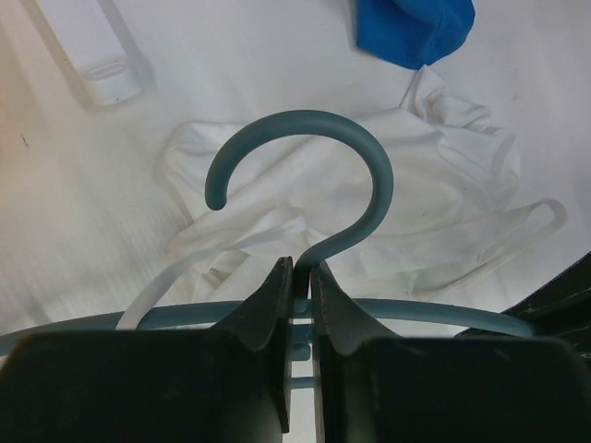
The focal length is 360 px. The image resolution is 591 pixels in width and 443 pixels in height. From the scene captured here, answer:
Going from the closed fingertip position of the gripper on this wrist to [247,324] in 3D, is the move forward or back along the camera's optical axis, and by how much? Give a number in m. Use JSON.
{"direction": "back", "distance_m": 0.067}

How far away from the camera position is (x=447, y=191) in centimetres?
25.5

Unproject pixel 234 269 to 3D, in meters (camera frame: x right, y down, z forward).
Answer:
(-0.045, 0.032, 0.244)

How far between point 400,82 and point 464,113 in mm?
54

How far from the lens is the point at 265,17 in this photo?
0.811 feet

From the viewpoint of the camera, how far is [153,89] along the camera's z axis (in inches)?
8.91

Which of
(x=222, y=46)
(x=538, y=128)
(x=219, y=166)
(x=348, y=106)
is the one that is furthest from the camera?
(x=538, y=128)

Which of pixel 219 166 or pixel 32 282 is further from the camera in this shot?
pixel 32 282

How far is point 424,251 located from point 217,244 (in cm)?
14.5

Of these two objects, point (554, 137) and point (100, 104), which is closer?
point (100, 104)

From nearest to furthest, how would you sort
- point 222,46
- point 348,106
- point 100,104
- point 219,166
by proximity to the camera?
point 219,166 → point 100,104 → point 222,46 → point 348,106

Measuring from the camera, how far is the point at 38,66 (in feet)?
0.678

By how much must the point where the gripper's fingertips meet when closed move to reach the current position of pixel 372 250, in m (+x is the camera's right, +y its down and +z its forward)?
(0.048, 0.000, 0.093)

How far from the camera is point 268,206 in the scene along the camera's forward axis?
234 millimetres

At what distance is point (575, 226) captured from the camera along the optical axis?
348 mm

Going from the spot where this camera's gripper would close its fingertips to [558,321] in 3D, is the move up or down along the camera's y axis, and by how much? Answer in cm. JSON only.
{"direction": "down", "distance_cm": 3.1}

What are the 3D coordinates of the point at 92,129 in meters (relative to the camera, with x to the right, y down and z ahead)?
(-0.126, -0.056, 0.216)

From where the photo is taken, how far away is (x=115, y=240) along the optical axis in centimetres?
22.2

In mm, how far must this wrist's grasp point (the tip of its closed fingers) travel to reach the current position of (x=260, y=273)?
97

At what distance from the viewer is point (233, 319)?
0.086m

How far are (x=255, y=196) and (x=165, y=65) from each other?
0.101 m

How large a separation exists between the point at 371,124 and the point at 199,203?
4.92 inches

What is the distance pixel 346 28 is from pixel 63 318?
10.78 inches

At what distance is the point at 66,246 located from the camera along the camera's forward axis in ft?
0.701

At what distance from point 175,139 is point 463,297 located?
0.260 m

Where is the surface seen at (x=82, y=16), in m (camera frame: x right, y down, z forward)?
(-0.119, -0.113, 0.196)

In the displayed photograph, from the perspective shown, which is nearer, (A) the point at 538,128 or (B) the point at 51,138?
(B) the point at 51,138
